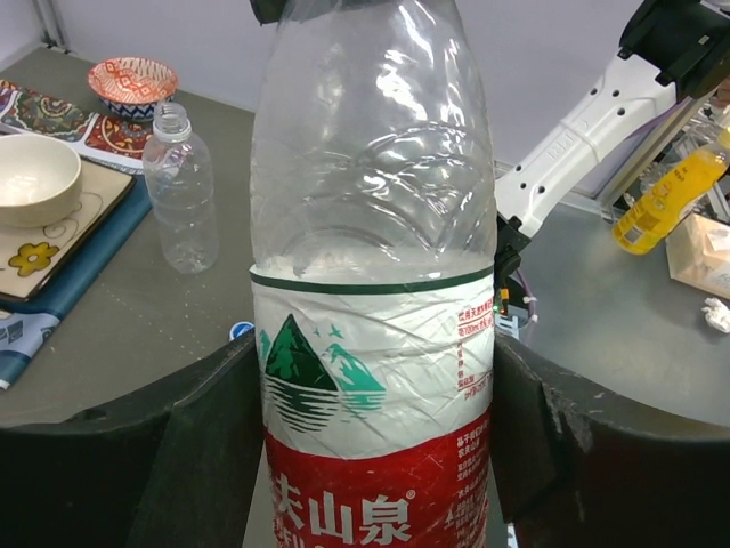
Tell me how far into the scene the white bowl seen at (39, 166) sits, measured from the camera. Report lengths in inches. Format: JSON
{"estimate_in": 20}
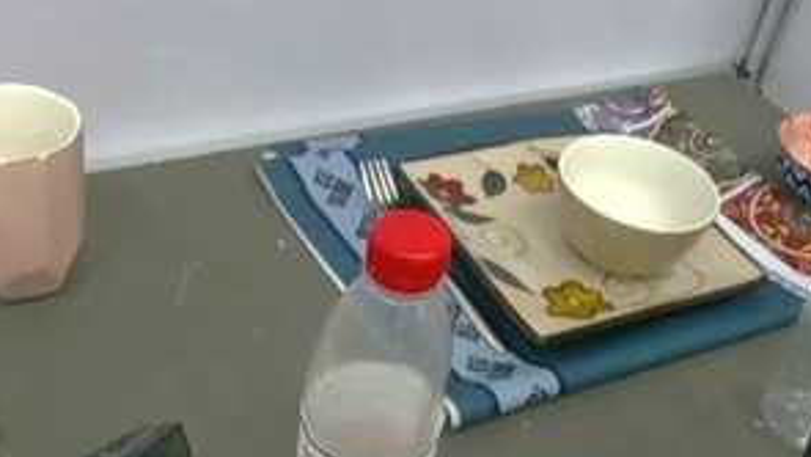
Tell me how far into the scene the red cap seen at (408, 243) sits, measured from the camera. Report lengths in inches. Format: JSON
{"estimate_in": 16}
